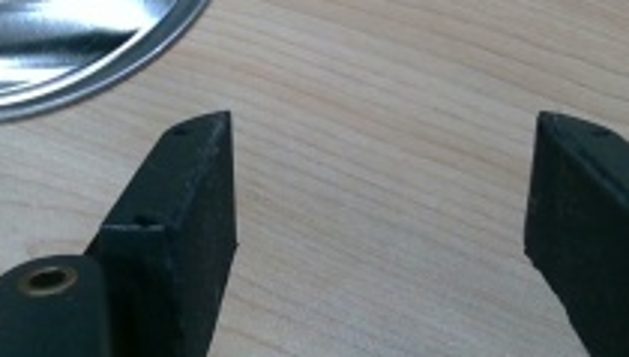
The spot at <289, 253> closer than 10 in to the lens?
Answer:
Yes
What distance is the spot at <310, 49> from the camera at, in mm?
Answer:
~208 mm
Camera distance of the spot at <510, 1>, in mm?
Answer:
~214 mm
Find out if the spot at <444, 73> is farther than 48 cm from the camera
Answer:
No
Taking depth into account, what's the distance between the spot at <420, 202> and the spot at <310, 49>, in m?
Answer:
~0.064 m
